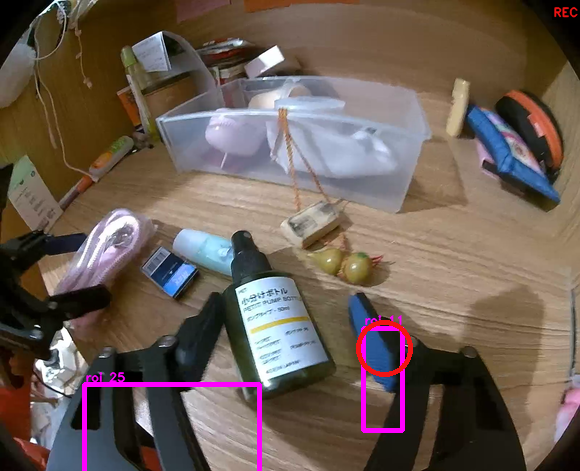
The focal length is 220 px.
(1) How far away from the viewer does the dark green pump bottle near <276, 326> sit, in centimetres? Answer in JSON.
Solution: {"value_cm": 8.5}
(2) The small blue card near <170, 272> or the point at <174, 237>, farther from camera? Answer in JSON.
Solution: {"value": "point at <174, 237>"}
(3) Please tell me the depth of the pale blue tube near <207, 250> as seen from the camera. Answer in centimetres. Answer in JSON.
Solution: {"value_cm": 14.5}
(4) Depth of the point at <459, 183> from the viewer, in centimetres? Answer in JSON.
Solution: {"value_cm": 18.8}
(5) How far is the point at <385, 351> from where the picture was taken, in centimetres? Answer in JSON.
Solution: {"value_cm": 6.7}
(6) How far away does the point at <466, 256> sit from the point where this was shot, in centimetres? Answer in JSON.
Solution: {"value_cm": 13.2}
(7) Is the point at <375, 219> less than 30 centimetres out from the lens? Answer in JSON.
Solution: {"value": true}
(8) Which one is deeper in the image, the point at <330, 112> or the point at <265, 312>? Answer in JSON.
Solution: {"value": "point at <330, 112>"}
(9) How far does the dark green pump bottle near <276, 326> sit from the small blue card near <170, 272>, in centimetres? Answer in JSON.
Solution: {"value_cm": 9.8}
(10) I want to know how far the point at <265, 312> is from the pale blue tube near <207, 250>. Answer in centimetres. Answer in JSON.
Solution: {"value_cm": 7.5}
